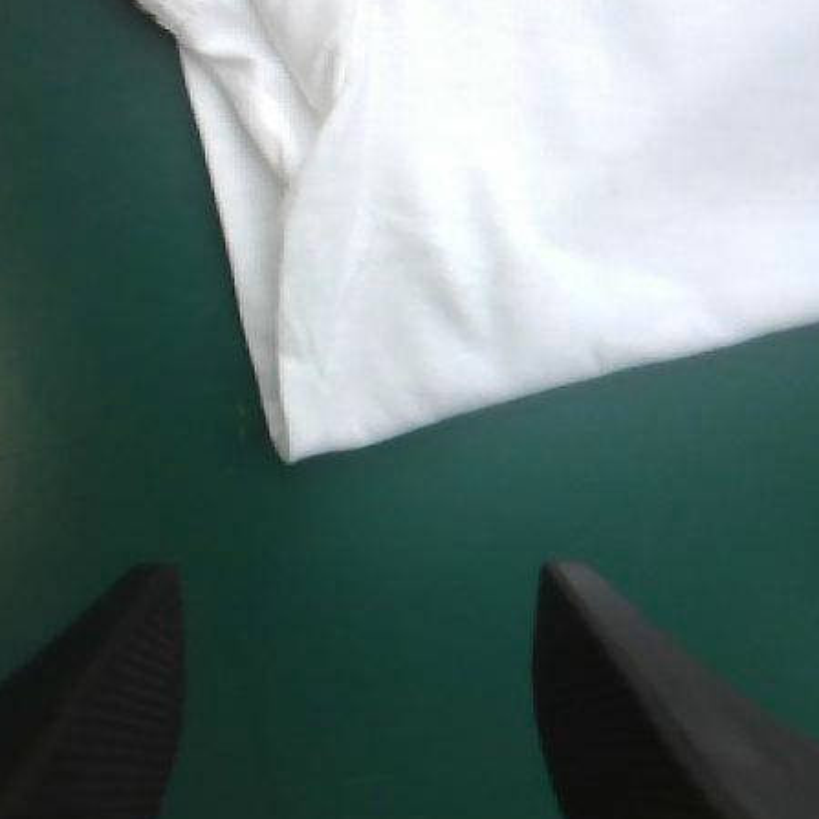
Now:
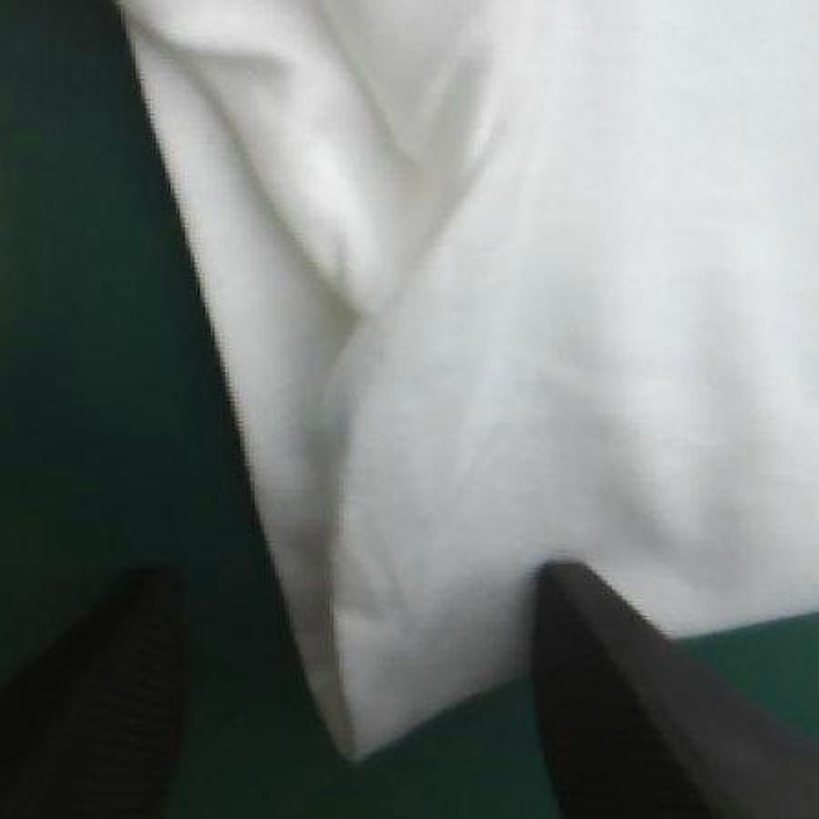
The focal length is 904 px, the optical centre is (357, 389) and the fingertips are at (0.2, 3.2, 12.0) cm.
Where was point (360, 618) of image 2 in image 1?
[292, 359]
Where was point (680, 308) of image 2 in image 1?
[458, 185]
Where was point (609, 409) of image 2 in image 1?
[427, 240]
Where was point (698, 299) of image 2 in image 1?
[468, 181]
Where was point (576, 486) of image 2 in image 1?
[414, 289]
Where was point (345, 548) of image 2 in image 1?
[282, 313]
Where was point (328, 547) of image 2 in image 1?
[275, 318]
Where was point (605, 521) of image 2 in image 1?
[433, 313]
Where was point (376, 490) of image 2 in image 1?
[297, 273]
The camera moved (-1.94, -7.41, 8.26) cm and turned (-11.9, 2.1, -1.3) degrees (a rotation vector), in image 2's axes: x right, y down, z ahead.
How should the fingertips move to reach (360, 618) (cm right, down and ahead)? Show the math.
Match in image 1: (292, 359)
Lens distortion: small
Corrected for the turn = (292, 359) rotated by (11.9, -2.1, 1.3) degrees = (259, 165)
Parallax in y = 165 - 618 = -453 px
Pixels from centre = 165 - 389 = -224 px
Depth = (focal length * move down - pixels from centre * move ahead) / parallax = (904 * (-7.41) - (-224) * 8.26) / (-453) = (-6698.64 - (-1850.24)) / (-453) = -4848.4 / (-453) = 10.7 cm
Right of the camera = (x - centre x) * depth / focal length = (360 - 357) * 10.7 / 904 = 0.0 cm
Down from the camera = (y - centre y) * depth / focal length = (618 - 389) * 10.7 / 904 = 2.7 cm
Offset = (right, down, depth) - fingertips = (0.0, 2.7, 10.7) - (0.2, 3.2, 12.0) = (-0.2, -0.5, -1.3) cm
Between the fingers? yes
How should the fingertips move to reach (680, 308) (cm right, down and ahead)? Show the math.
Match in image 1: (458, 185)
Lens distortion: small
Corrected for the turn = (458, 185) rotated by (11.9, -2.1, 1.3) degrees = (438, -22)
Parallax in y = -22 - 308 = -330 px
Pixels from centre = -22 - 389 = -411 px
Depth = (focal length * move down - pixels from centre * move ahead) / parallax = (904 * (-7.41) - (-411) * 8.26) / (-330) = (-6698.64 - (-3394.86)) / (-330) = -3303.78 / (-330) = 10.0 cm
Right of the camera = (x - centre x) * depth / focal length = (680 - 357) * 10.0 / 904 = 3.6 cm
Down from the camera = (y - centre y) * depth / focal length = (308 - 389) * 10.0 / 904 = -0.9 cm
Offset = (right, down, depth) - fingertips = (3.6, -0.9, 10.0) - (0.2, 3.2, 12.0) = (3.4, -4.1, -2.0) cm
Between the fingers? no
